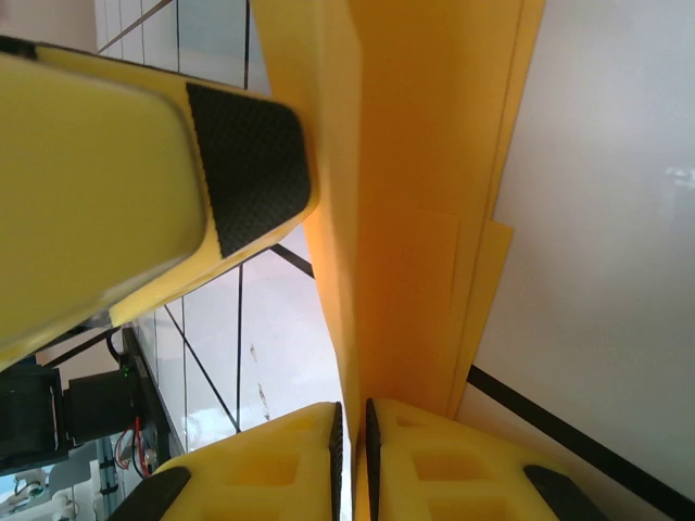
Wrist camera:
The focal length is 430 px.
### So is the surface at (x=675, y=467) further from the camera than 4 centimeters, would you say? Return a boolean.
True

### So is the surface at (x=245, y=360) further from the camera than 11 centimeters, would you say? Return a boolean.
True

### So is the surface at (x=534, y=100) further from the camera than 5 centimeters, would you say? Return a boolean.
True

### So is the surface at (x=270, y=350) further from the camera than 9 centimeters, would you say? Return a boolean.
True

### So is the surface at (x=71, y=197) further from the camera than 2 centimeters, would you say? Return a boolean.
True

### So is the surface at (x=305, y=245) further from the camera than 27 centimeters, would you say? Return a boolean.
False

